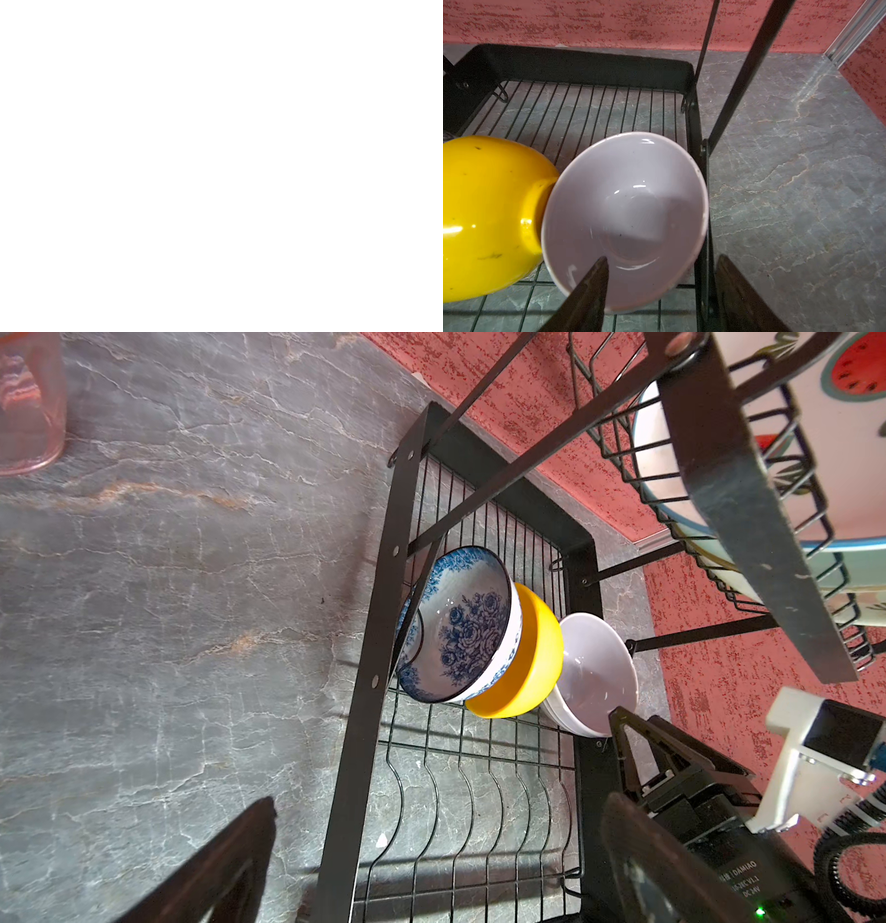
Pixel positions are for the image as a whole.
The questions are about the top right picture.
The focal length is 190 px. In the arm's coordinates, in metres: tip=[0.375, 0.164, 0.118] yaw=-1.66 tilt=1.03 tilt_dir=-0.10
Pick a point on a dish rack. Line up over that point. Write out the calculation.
Dish rack: pixel (575, 61)
Going straight down, the gripper lands at: (657, 277)
Offset right in the picture ≈ -0.109 m
Offset up in the picture ≈ 0.236 m
Picture right, in the arm's axes = (cos(yaw), sin(yaw)) = (cos(-1.66), sin(-1.66)) = (-0.089, -0.996)
Picture up, in the arm's axes = (-sin(yaw), cos(yaw)) = (0.996, -0.089)
Move = offset right × picture right + offset up × picture up = -0.109 × (-0.089, -0.996) + 0.236 × (0.996, -0.089) = (0.245, 0.088) m
New position = tip + move = (0.375, 0.164) + (0.245, 0.088) = (0.620, 0.252) m
Distance to move = √(0.245² + 0.088²) = 0.260 m
Lined up before the move (within 0.02 m)? 0.260 ≥ 0.02, so no
